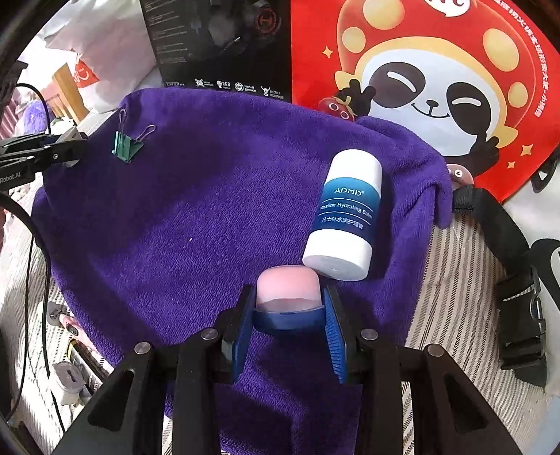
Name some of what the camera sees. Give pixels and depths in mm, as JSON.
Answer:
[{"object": "red panda bag", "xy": [431, 70], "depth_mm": 93}, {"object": "white-and-blue balm tube", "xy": [345, 216], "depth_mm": 108}, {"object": "pink lid", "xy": [287, 300], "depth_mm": 104}]

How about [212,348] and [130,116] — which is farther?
[130,116]

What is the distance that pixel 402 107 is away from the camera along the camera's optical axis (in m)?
0.127

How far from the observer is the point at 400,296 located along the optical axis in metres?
0.095

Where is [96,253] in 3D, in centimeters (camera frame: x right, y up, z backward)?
(-15.6, -2.1, -14.3)

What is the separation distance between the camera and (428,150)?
0.397 ft

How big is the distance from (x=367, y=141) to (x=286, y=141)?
2.53 inches

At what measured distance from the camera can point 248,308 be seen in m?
0.095

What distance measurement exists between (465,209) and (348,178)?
0.104 metres

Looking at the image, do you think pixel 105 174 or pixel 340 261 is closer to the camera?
pixel 340 261

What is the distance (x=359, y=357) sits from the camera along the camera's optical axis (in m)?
0.063

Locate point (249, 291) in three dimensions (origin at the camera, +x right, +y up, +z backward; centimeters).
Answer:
(-1.5, -3.1, -10.6)

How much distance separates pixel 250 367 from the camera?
0.351ft

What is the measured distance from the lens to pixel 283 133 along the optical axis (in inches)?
6.63

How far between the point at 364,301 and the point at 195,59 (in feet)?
0.956

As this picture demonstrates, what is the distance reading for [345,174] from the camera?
0.121 m

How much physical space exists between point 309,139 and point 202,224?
3.95 inches

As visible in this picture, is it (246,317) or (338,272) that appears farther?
(338,272)
